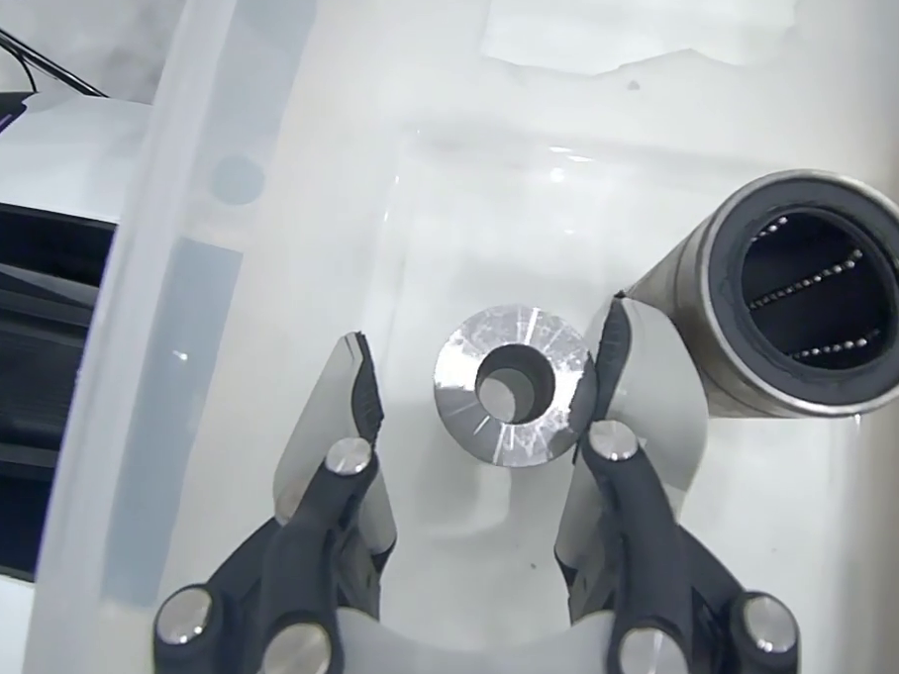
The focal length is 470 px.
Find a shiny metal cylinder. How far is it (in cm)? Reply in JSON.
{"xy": [799, 299], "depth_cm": 11.0}
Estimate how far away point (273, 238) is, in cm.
10.3
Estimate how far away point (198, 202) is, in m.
0.07
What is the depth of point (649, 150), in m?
0.17
